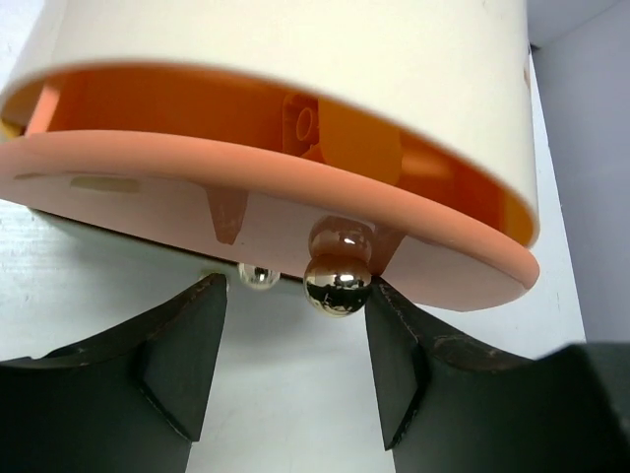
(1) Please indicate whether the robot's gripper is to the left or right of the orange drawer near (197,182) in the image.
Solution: Right.
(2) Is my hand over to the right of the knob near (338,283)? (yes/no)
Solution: No.
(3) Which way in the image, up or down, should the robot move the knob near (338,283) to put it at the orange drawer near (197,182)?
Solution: Up.
